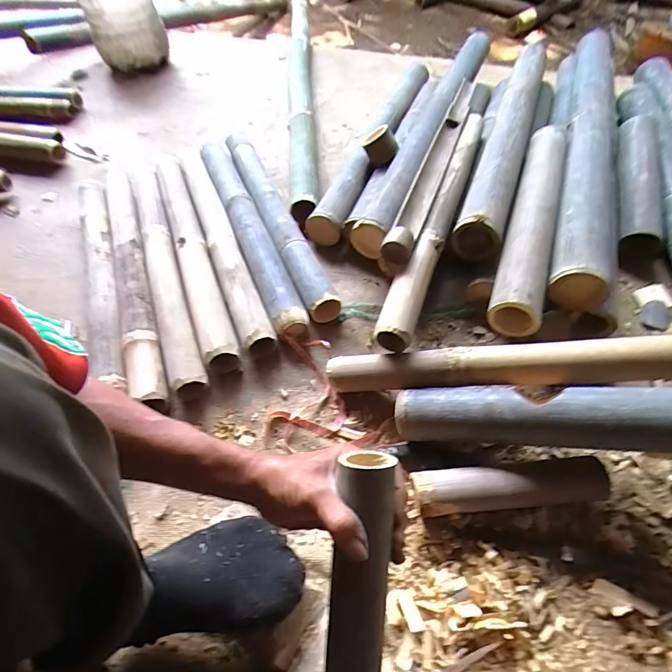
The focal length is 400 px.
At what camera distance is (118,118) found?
1205 mm

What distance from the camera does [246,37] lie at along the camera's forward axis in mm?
1623

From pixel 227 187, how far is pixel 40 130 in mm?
616

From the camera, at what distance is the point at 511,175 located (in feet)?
2.473

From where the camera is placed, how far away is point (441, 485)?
1.630 ft

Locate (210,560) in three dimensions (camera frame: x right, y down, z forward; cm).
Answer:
(-13.6, 24.3, 43.3)

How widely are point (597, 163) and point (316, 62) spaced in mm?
820

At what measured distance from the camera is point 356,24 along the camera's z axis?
79.12 inches

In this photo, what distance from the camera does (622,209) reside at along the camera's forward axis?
2.548 ft

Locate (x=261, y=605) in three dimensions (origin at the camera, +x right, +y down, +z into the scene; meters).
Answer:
(-0.076, 0.275, 0.409)

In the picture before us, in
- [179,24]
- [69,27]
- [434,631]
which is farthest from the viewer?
[179,24]

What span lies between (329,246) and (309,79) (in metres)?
0.715

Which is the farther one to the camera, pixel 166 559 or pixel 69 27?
pixel 69 27

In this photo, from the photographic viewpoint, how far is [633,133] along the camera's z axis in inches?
32.56

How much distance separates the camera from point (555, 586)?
0.479 metres

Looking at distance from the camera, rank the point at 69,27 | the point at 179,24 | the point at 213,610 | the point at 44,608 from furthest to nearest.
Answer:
the point at 179,24 > the point at 69,27 > the point at 213,610 > the point at 44,608

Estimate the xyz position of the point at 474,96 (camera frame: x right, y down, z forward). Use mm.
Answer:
(347, -599, 1003)

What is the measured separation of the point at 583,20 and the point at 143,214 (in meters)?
2.285

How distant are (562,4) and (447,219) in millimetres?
1961

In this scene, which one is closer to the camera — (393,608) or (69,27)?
(393,608)

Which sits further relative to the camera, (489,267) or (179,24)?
(179,24)

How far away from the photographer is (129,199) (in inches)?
35.86

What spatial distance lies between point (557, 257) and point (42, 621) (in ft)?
2.296
